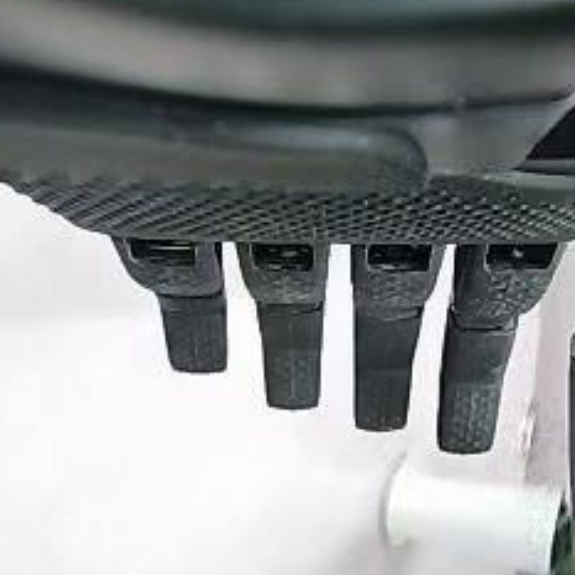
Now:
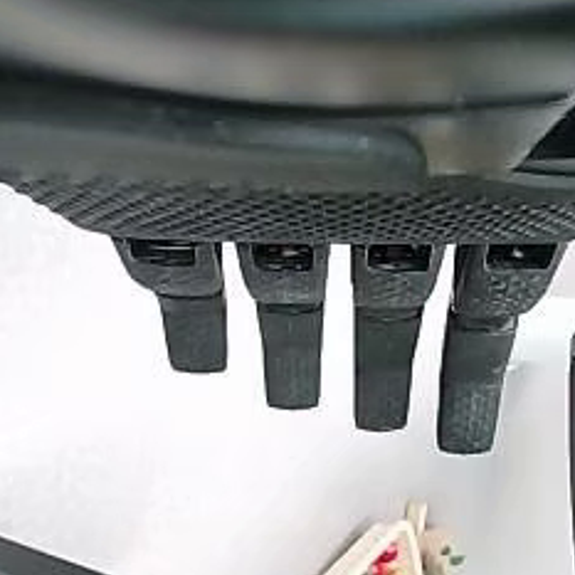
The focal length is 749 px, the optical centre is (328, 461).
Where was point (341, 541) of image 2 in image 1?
out of view
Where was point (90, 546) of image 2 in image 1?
out of view
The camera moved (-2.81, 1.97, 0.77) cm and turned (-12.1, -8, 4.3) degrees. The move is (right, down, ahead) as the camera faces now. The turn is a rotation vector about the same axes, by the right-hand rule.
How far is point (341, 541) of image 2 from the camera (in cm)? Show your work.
In image 1: out of view, so can't triangulate
Estimated depth ~ 139.5 cm
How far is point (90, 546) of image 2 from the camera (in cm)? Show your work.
In image 1: out of view, so can't triangulate
Estimated depth ~ 88.3 cm
